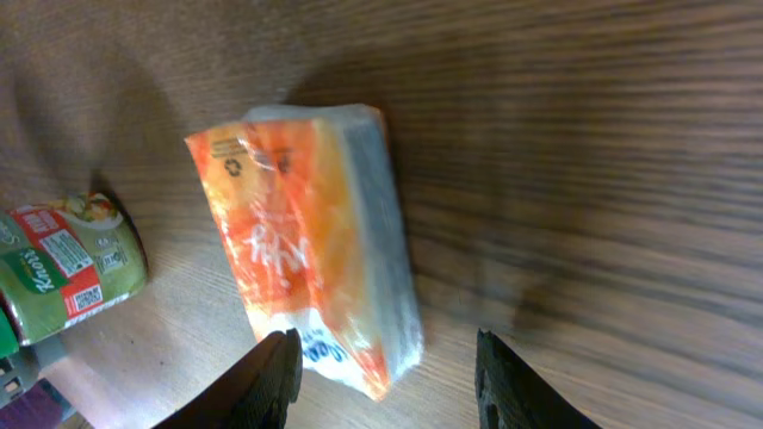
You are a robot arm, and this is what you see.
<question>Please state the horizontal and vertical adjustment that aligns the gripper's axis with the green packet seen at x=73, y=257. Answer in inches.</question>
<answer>It's 6 in left and 1 in down.</answer>
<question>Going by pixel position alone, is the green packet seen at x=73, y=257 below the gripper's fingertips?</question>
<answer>No.</answer>
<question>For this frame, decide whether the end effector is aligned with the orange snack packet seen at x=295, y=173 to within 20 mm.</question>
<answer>no</answer>
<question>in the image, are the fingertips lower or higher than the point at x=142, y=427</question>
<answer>The fingertips are higher in the image.</answer>
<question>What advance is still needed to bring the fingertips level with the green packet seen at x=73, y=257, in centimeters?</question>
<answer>About 9 cm, forward only.</answer>
